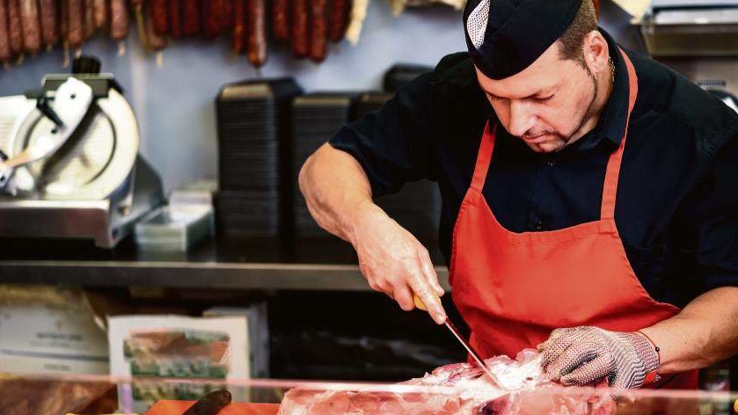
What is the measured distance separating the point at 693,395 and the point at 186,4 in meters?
3.03

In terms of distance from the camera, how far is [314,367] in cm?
361

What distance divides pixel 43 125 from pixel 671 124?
2422mm

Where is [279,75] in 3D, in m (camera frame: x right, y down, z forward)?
(-0.40, -0.60, 4.23)

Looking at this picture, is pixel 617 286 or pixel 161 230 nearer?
pixel 617 286

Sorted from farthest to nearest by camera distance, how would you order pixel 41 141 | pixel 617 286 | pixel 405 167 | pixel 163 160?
pixel 163 160 → pixel 41 141 → pixel 405 167 → pixel 617 286

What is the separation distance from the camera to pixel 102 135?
3601 mm

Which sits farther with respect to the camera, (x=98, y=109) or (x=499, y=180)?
(x=98, y=109)

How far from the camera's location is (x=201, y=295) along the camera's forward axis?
12.2 ft

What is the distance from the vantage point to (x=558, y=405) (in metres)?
1.50

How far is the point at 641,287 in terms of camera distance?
2030 millimetres

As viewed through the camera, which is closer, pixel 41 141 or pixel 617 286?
pixel 617 286

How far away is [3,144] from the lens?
364cm

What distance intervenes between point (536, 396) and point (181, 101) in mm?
3071

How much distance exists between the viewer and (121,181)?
3.53 meters

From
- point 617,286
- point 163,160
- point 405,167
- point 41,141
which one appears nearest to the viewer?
point 617,286

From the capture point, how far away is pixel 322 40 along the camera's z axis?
3.88m

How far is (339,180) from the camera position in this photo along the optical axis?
232cm

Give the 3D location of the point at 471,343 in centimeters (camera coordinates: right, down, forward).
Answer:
(25, 33, 229)

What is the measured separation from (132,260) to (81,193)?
346 millimetres

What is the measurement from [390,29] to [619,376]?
2.65m

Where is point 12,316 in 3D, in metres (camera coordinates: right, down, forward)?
(-1.40, 0.43, 3.73)

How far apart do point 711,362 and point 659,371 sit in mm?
173
